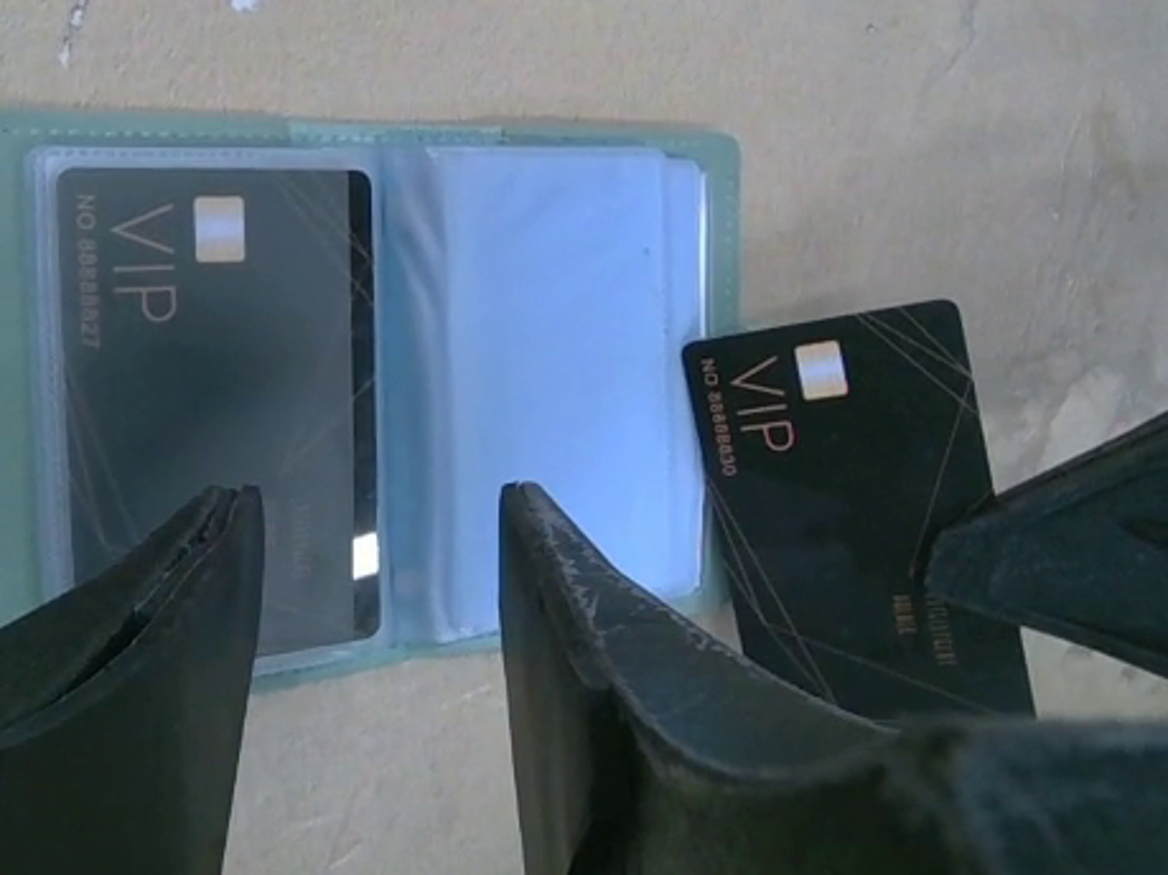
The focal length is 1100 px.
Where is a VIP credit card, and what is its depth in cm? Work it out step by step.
Location: (212, 258)
Edges: (65, 412), (372, 407)
Apparent span = sqrt((372 - 65)^2 + (412 - 407)^2) = 307 px
Physical span ≈ 5.3 cm
Distance from the camera = focal length * physical span / apparent span = 1100 * 5.3 / 307 = 19.0 cm
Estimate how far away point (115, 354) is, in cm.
17.8
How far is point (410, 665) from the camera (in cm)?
21.8
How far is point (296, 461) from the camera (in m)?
0.192
